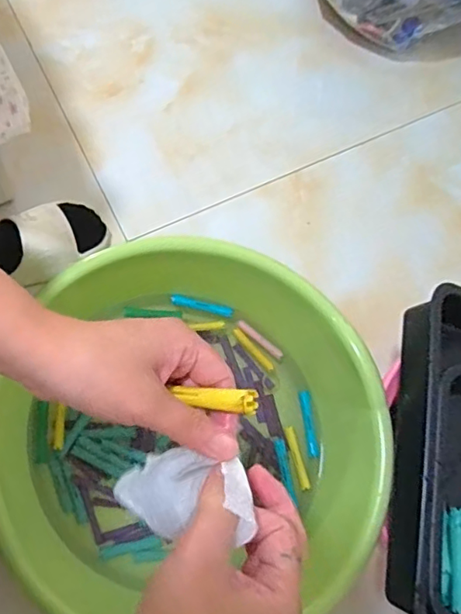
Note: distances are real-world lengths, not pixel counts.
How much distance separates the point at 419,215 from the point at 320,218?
15.7cm

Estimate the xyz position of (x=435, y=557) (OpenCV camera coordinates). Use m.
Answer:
(0.194, 0.248, 0.574)

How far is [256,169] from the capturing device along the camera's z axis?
2.919ft

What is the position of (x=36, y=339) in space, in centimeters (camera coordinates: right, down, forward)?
(-10.0, 1.7, 26.1)

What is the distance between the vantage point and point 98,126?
2.837ft

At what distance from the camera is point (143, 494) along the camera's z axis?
1.097 feet

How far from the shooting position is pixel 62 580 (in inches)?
23.16

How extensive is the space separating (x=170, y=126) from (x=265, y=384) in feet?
1.464

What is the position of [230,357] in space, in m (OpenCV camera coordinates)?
(-0.007, 0.072, 0.778)

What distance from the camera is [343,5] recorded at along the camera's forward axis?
934 millimetres

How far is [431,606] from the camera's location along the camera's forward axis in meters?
0.556

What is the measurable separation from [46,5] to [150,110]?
268mm

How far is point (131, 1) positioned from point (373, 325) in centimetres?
67.9

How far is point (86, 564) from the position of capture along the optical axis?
63.0 cm

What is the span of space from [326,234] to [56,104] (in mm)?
488

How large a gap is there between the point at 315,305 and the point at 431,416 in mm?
168

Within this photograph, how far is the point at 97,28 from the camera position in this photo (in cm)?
89.9

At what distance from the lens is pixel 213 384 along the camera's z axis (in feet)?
1.035
